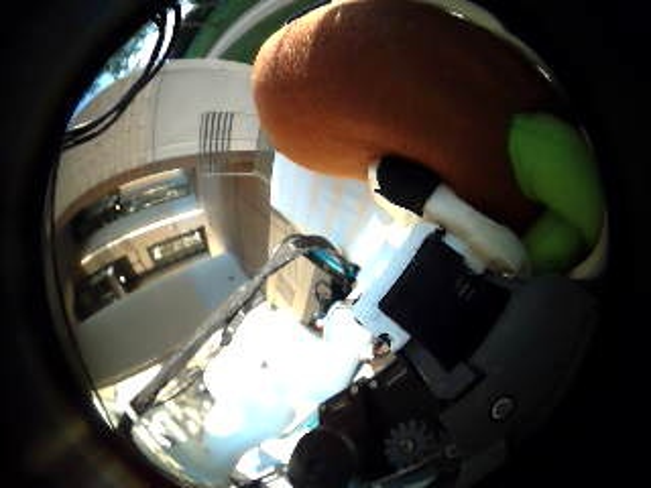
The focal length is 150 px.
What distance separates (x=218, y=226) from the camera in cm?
364.5

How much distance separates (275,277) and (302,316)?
30.66 inches

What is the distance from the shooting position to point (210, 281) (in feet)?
9.820

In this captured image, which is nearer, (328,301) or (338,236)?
(338,236)

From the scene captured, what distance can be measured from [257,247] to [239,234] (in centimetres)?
78.8

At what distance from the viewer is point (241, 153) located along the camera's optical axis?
1.235 meters

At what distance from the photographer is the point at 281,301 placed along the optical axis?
2.682 metres

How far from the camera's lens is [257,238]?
245.5 centimetres

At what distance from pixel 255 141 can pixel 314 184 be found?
4.307ft

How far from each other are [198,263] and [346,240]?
4.318 metres

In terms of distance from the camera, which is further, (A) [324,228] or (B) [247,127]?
(B) [247,127]

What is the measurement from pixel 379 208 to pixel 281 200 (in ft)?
0.992

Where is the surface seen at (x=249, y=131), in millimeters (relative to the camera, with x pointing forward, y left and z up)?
(1105, 683, 976)

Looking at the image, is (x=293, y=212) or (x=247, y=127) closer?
(x=293, y=212)

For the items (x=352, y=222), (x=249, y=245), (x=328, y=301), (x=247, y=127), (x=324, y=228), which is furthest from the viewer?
(x=249, y=245)

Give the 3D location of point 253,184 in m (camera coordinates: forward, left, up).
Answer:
(2.020, 1.040, 0.810)

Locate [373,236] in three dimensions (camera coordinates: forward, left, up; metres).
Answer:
(0.309, -0.097, 0.007)

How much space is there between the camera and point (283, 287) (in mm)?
2420

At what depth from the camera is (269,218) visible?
2005mm

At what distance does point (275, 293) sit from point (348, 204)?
2.813m

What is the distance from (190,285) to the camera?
269.3 cm

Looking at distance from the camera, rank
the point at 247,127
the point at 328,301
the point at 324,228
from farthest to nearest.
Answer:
the point at 247,127
the point at 328,301
the point at 324,228

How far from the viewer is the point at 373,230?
0.305m
